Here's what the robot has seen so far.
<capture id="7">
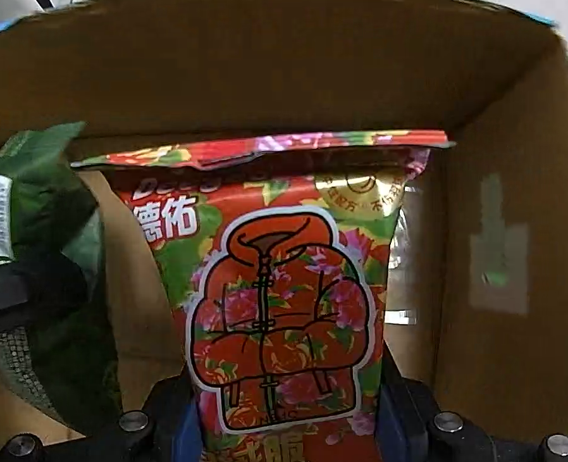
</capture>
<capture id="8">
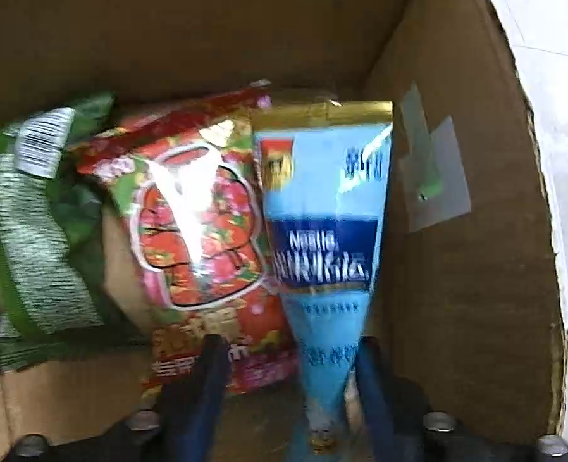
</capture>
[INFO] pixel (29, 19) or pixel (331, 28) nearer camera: Pixel (29, 19).
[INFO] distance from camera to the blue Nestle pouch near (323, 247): 9.9 cm.
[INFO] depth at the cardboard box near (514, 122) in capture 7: 10.7 cm.
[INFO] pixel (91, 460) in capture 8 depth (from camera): 6.7 cm.
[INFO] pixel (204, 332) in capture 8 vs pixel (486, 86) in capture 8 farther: Pixel (204, 332) in capture 8.
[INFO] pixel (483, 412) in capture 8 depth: 9.9 cm.
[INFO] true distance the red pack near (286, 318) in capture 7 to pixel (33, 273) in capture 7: 7.4 cm.
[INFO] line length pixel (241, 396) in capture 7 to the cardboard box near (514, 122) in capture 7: 11.5 cm.
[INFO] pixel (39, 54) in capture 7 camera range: 10.6 cm.
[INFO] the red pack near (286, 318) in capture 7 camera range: 8.6 cm.
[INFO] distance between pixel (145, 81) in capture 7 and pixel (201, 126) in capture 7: 4.5 cm.
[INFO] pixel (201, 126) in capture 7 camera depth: 17.3 cm.
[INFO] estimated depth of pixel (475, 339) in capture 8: 10.5 cm.
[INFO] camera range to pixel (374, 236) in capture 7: 8.4 cm.
